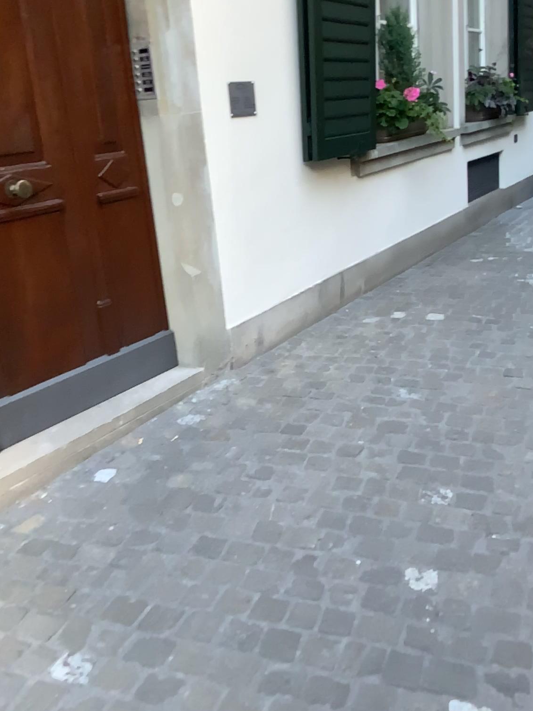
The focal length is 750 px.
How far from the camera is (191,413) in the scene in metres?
3.08

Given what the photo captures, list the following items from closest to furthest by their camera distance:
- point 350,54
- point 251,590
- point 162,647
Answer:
point 162,647, point 251,590, point 350,54

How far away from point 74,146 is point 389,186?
8.33 ft

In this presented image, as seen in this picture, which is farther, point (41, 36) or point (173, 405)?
point (173, 405)

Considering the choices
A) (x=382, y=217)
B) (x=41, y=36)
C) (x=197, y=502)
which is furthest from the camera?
(x=382, y=217)

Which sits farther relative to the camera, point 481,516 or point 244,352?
point 244,352

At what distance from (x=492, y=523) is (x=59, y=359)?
167cm

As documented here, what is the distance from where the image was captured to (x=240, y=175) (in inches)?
136

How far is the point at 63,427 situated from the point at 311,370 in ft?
3.82

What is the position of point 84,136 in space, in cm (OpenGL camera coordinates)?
(-70, 84, -287)

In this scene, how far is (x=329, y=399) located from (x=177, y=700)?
165 centimetres

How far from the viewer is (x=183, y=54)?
3036 mm

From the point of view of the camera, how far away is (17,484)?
2.55 m

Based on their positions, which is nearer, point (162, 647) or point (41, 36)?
point (162, 647)

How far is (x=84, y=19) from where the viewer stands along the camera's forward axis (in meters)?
2.79

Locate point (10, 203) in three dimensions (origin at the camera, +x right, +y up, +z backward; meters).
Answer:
(-0.88, 0.52, -2.59)

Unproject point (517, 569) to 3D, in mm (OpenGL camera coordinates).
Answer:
(673, -572, -2022)

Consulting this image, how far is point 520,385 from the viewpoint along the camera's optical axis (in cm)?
317

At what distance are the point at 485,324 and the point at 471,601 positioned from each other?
2261 mm

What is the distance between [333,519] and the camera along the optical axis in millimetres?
2300

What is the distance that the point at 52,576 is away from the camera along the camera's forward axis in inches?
83.9

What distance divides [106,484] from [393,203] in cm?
305

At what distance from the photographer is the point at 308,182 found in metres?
3.99
